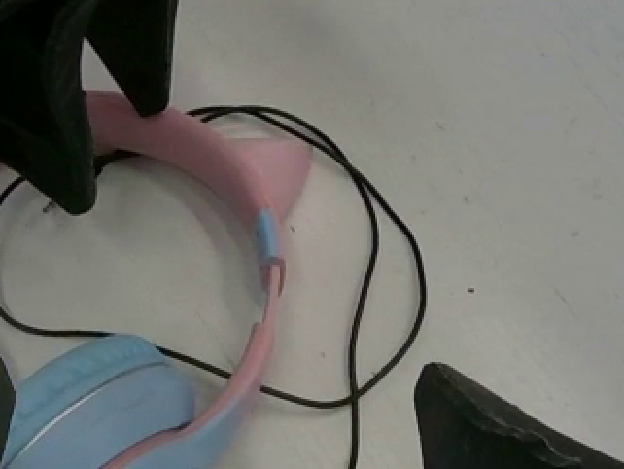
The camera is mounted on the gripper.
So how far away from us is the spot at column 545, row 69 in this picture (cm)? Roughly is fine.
approximately 38 cm

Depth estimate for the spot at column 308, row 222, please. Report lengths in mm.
approximately 337 mm

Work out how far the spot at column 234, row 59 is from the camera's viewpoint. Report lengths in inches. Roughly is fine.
approximately 15 in

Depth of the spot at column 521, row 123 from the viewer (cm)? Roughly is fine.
approximately 37 cm

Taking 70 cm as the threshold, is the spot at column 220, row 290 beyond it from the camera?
no

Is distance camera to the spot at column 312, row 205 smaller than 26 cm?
no

